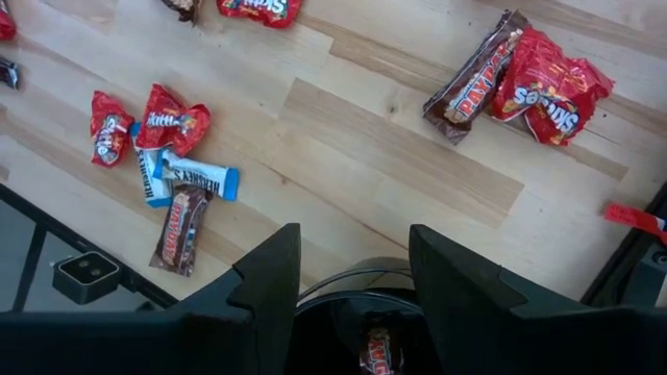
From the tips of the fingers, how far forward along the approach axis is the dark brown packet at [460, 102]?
About 17cm along the axis.
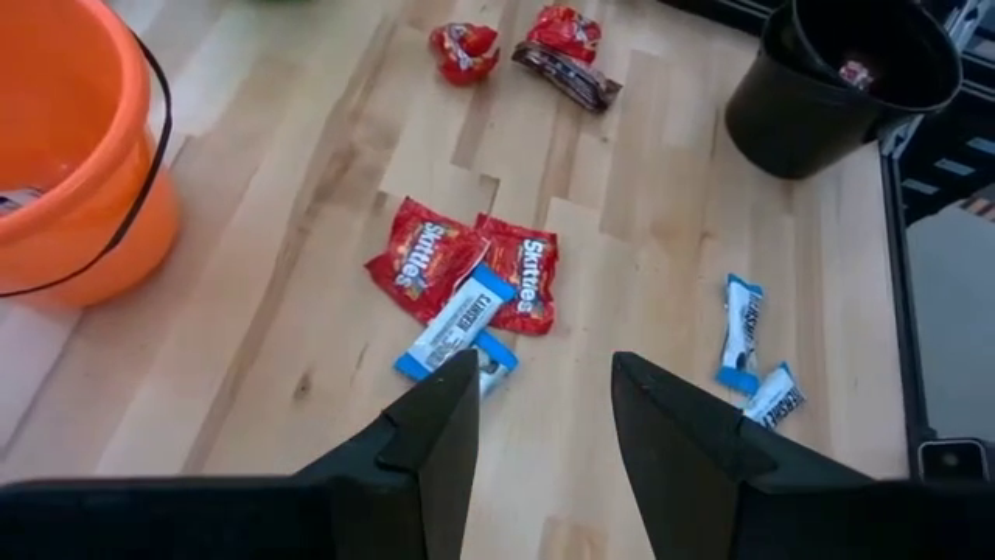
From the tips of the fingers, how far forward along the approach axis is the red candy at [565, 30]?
About 41cm along the axis.
